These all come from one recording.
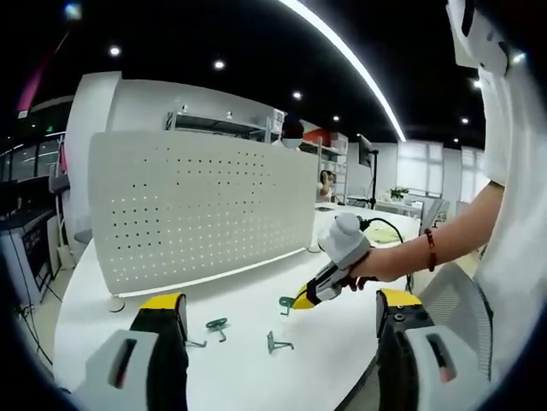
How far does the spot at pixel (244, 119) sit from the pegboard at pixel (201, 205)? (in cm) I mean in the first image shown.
318.2
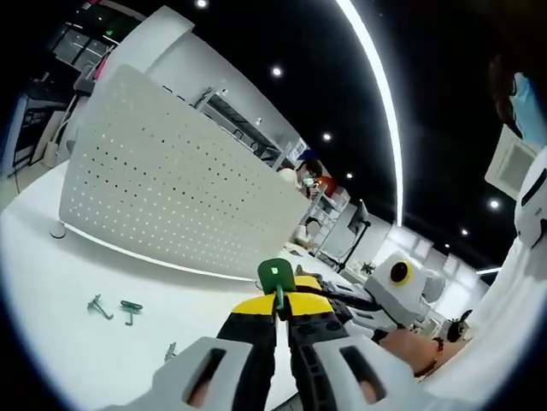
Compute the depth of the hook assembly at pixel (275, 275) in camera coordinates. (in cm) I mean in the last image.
12.2
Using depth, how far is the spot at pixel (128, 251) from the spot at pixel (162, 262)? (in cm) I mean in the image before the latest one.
8.9
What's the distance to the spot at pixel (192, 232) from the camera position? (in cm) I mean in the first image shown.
39.0
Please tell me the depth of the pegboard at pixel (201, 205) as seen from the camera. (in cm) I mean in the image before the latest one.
39.5
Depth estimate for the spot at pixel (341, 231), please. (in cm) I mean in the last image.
516.2
